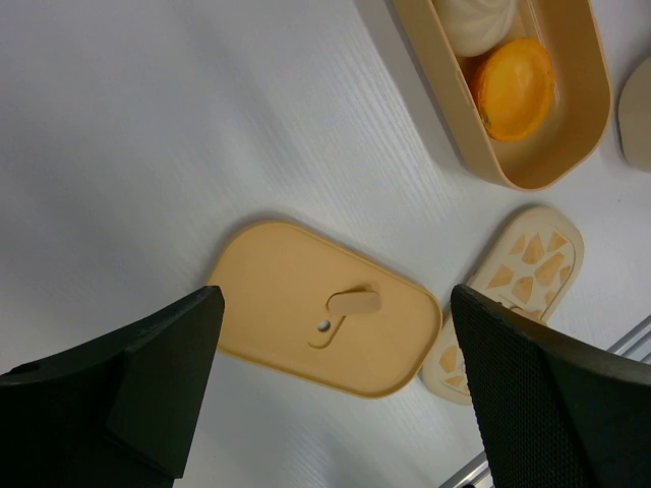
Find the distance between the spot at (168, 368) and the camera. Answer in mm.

Seen from the camera, the spot at (168, 368) lies at a depth of 104 millimetres.

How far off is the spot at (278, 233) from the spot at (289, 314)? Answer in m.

In the real scene, the spot at (289, 314) and the spot at (278, 233) are separated by 0.060 metres, point to point.

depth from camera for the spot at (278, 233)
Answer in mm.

In this image, the depth of the spot at (278, 233) is roughly 260 millimetres.

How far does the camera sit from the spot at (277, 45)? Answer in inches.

Relative to the camera, the spot at (277, 45) sits at a depth of 9.1 inches.

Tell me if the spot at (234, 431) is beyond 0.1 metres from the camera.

Yep

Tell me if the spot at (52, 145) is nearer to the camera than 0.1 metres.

Nope

